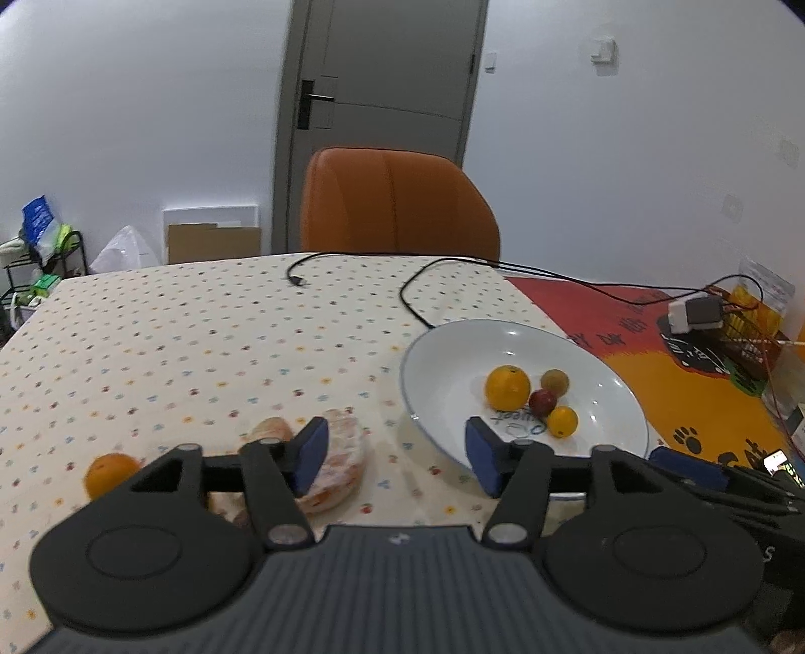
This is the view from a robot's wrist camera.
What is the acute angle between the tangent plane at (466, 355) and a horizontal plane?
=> 40°
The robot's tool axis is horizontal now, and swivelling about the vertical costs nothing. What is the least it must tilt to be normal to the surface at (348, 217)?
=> 23°
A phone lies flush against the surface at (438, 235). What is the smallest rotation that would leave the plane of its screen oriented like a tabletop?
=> 69°
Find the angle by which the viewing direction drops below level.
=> 30°
